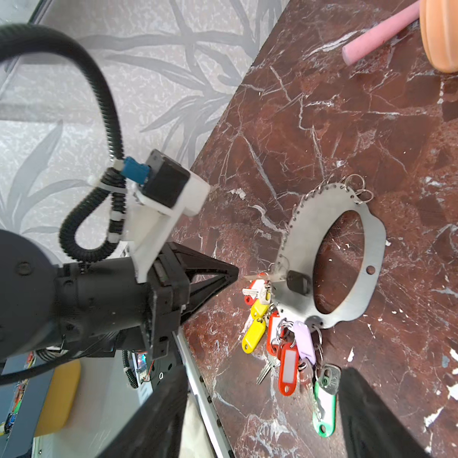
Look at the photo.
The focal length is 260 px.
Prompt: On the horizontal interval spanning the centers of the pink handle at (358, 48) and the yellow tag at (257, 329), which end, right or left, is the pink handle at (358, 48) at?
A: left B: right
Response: B

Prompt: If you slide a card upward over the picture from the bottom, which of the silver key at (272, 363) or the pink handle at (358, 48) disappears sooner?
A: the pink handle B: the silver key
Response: B

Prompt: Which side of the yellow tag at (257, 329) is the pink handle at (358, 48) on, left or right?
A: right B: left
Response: A

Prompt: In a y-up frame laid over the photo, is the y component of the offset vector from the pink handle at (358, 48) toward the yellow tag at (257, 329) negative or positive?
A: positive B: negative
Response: B

